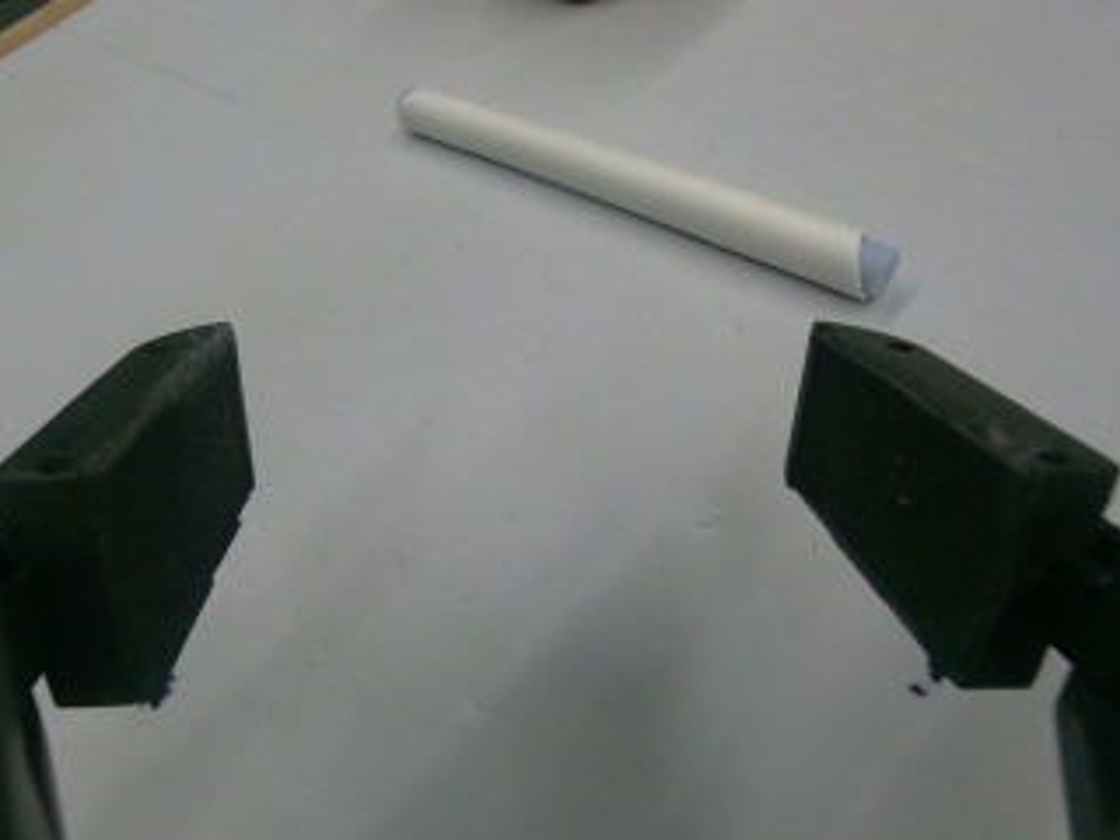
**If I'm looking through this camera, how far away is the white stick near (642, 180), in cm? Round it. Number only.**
18

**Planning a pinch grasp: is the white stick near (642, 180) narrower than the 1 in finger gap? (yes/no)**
Yes

